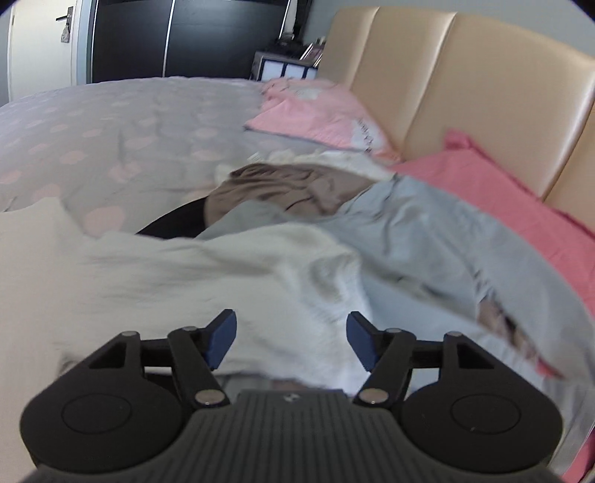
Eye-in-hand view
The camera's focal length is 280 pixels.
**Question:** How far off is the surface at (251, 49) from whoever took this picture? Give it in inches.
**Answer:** 70.3 inches

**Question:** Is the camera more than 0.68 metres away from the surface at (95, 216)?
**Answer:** No

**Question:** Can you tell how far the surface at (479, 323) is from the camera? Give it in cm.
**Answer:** 20.0 centimetres

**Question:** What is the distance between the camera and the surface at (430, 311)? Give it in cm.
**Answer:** 19.5 centimetres

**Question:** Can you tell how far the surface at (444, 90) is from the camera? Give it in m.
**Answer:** 0.568 metres

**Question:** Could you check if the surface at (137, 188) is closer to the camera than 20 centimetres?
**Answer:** No

